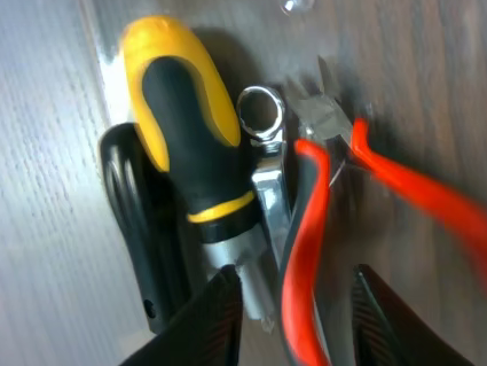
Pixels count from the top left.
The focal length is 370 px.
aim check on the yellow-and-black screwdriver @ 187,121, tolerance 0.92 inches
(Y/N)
N.

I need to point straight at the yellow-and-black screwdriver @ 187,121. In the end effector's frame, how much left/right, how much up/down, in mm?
You'd move 33 millimeters left and 34 millimeters up.

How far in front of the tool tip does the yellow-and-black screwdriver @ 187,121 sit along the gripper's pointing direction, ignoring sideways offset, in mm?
36 millimeters along the approach axis.

